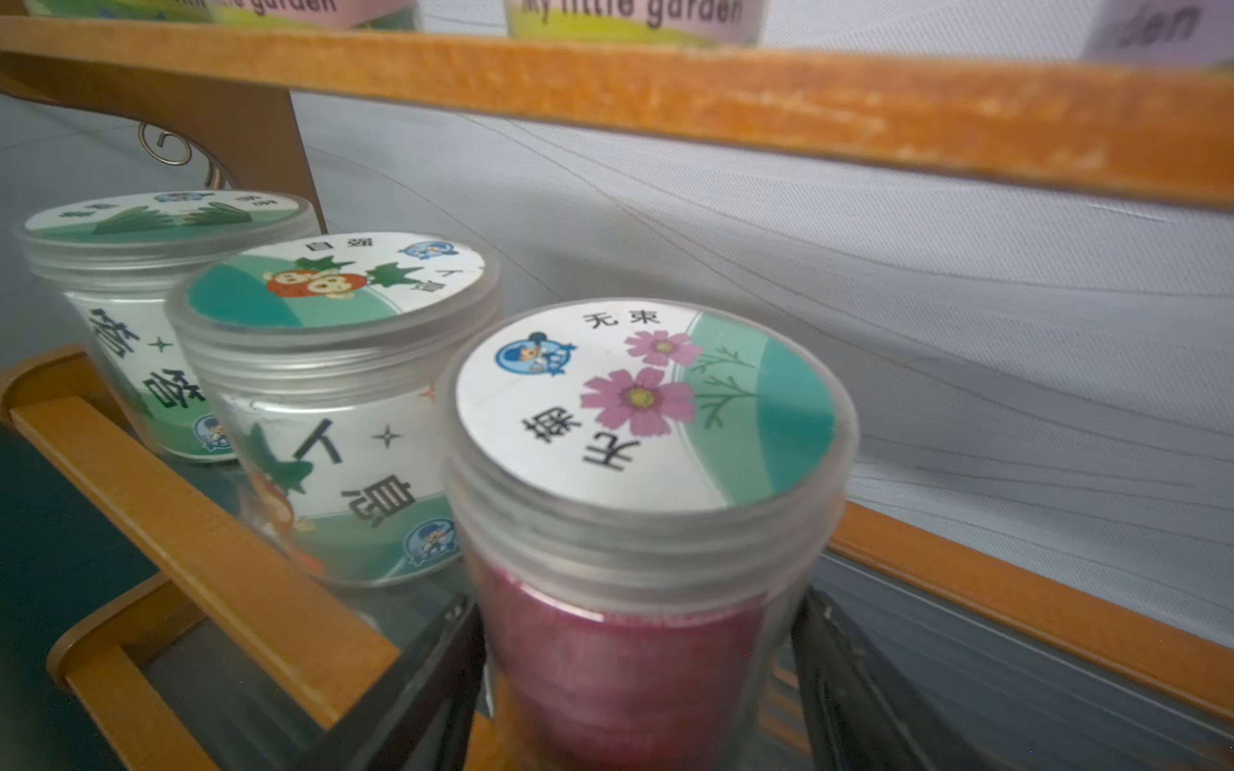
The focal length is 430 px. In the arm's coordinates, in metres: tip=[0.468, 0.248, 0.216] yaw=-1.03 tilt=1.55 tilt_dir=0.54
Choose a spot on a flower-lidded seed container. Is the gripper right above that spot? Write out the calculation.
Flower-lidded seed container: at (641, 413)
Spot straight below the gripper: (635, 621)
Gap right in the image ≈ -0.003 m
Gap up in the image ≈ 0.007 m
Image right, in the arm's axes = (cos(yaw), sin(yaw)) = (cos(-1.03), sin(-1.03)) = (0.515, -0.857)
Image up, in the arm's axes = (-sin(yaw), cos(yaw)) = (0.857, 0.515)
Move = gap right × image right + gap up × image up = -0.003 × (0.515, -0.857) + 0.007 × (0.857, 0.515) = (0.004, 0.006) m
New position = tip + move = (0.468, 0.248) + (0.004, 0.006) = (0.472, 0.254) m
Distance to move = √(0.004² + 0.006²) = 0.007 m
Lined up (within 0.02 m)? 0.007 < 0.02, so yes
